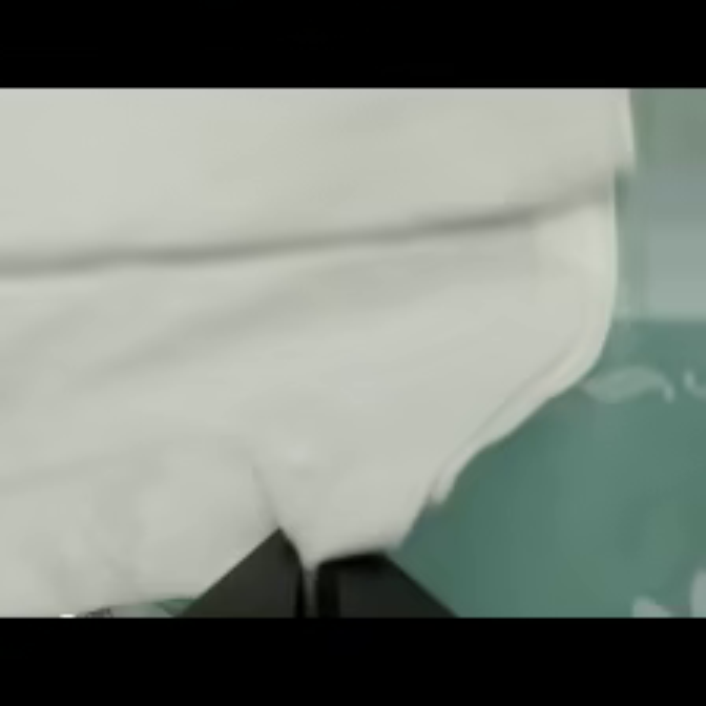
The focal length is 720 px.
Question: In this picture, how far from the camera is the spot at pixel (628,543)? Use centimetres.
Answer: 23.8cm

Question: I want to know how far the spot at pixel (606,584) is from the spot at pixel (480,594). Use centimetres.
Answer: 4.3cm

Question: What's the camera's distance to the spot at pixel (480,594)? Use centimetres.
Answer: 26.1cm

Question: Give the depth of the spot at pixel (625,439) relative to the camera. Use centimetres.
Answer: 23.0cm

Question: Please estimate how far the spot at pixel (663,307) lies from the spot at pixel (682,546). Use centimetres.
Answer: 7.7cm

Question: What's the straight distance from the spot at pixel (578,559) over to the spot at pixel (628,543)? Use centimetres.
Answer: 1.7cm

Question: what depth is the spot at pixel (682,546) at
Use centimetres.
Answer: 23.0cm

